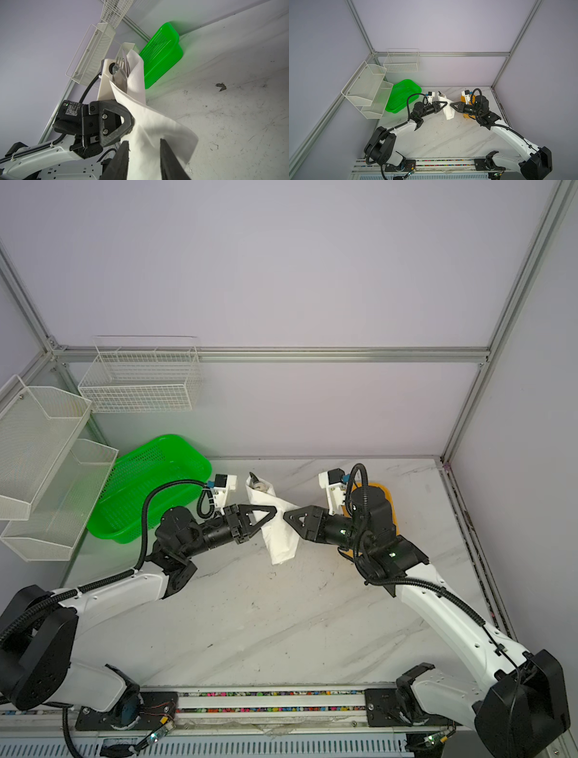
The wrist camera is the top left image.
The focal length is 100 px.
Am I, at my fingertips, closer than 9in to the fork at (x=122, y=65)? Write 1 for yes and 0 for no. 1
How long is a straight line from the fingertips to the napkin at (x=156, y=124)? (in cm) Roughly 2.3cm
